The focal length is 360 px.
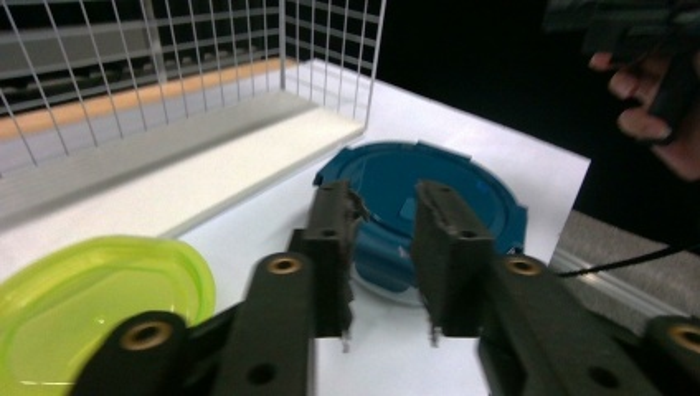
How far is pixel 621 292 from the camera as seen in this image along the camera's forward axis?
1117mm

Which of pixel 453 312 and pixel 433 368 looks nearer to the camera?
pixel 453 312

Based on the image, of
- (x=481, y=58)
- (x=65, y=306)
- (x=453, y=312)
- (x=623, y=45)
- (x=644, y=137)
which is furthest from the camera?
(x=481, y=58)

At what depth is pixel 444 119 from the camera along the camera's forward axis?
54.0cm

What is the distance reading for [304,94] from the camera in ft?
1.79

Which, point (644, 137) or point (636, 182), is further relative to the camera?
point (636, 182)

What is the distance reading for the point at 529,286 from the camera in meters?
0.07

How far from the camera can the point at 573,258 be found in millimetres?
1153

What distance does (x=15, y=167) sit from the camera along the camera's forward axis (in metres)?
0.33

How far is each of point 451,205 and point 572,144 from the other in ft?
3.82

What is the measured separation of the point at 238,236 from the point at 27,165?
0.21 m

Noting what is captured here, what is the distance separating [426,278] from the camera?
3.69 inches

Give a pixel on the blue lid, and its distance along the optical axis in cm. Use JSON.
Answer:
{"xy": [392, 175], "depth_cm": 27.9}

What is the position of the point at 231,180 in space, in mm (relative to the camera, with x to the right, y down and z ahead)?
(-112, -17, 340)

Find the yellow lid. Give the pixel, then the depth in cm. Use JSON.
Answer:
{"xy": [91, 297], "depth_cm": 17.8}

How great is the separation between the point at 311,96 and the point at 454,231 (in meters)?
0.47

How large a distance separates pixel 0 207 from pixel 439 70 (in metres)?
1.09

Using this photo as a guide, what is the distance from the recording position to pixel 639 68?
1.006 ft

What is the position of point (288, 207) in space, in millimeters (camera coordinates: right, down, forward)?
(-59, 8, 341)
